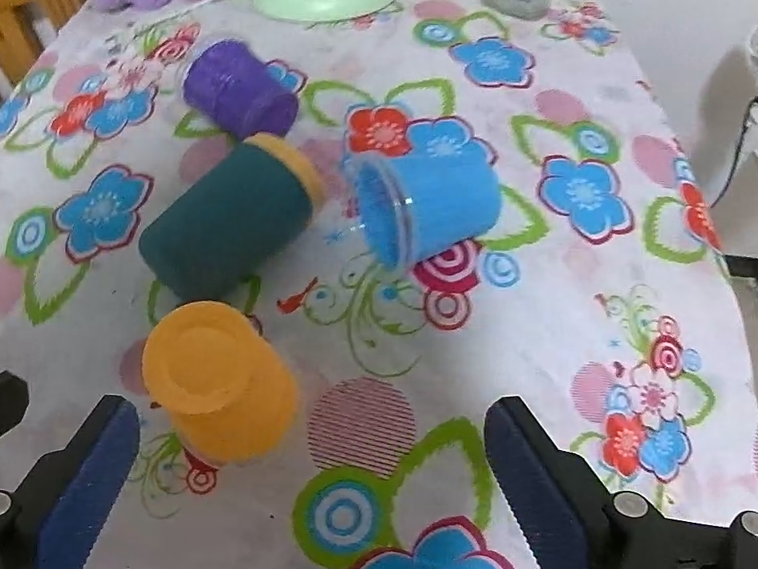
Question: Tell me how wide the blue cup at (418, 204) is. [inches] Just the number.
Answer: 2.3

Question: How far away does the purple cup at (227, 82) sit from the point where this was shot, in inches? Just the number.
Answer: 13.4

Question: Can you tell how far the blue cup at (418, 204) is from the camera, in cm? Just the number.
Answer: 25.3

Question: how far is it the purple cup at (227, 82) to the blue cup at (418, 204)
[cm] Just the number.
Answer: 17.9

